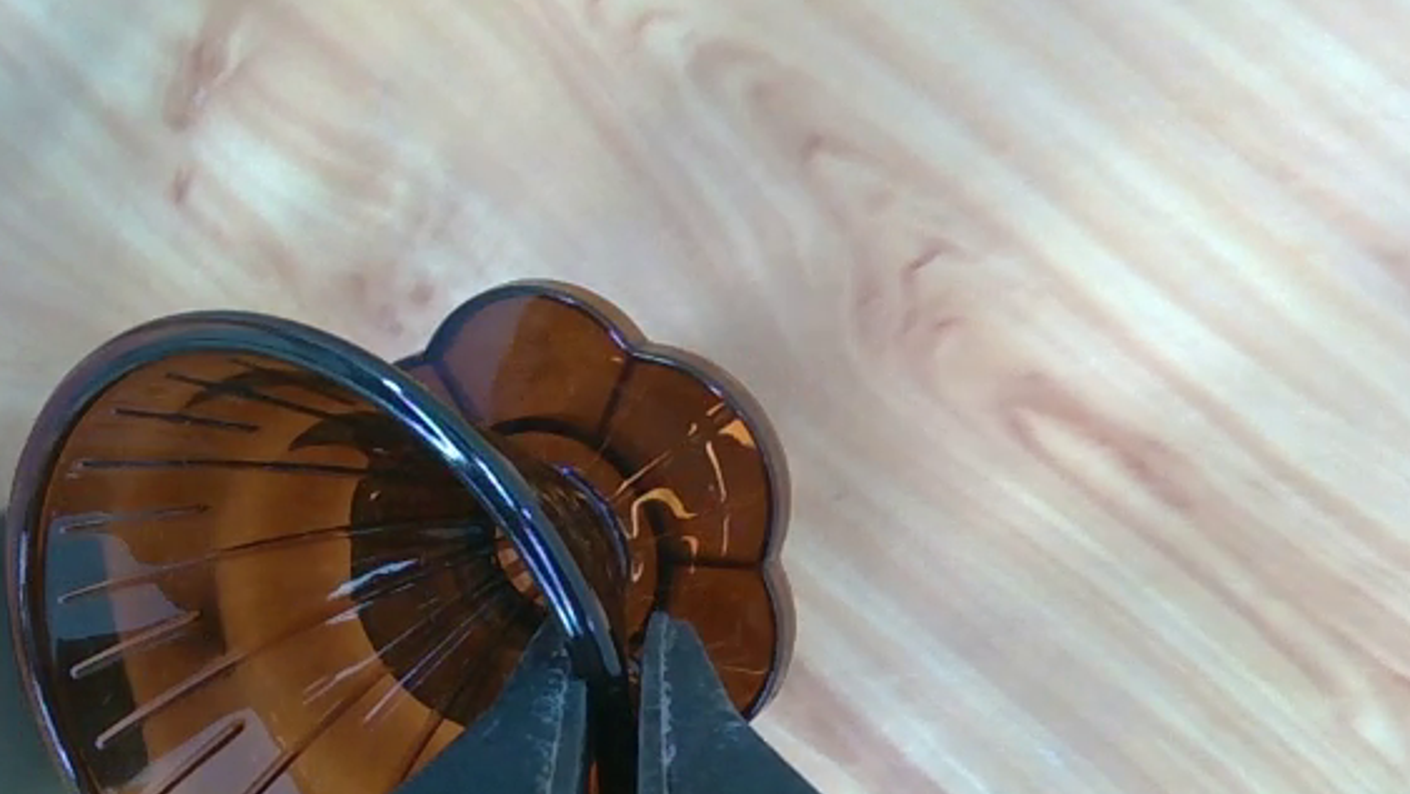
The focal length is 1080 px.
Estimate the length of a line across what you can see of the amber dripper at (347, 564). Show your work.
Physical span ≈ 11.6 cm
Opposite edges: (17, 486), (780, 666)
Apparent span = √((780 - 17)² + (666 - 486)²) = 784 px
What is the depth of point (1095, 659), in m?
0.27
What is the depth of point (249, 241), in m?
0.30
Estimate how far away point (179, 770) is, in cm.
16.8
